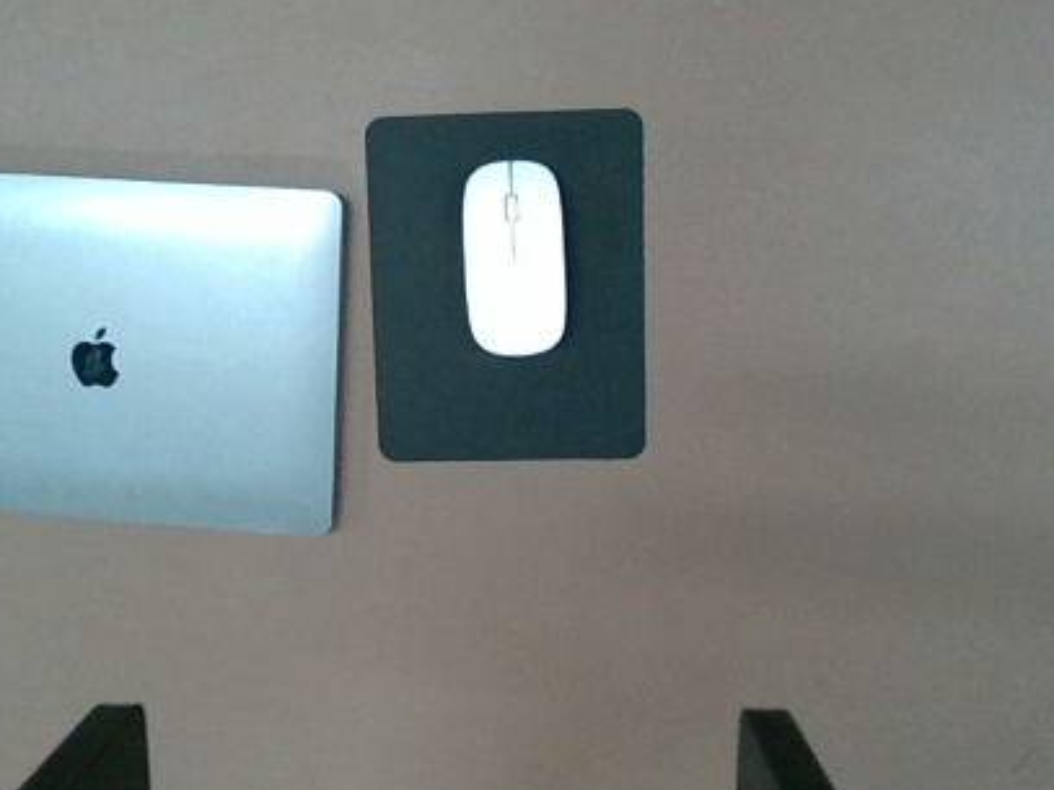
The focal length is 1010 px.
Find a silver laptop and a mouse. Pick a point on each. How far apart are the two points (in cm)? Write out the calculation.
Silver laptop: pixel (86, 345), depth: about 61.5 cm
Mouse: pixel (511, 195), depth: about 57.5 cm
Difference in the image plane: about 27.4 cm
Depth difference = 61.5 - 57.5 = 4.0 cm
Total distance = sqrt(difference in the image plane^2 + depth difference^2) = sqrt(27.4^2 + 4.0^2) = 27.7 cm
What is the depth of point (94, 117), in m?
0.60
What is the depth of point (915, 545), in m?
0.61
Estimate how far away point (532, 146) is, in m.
0.59
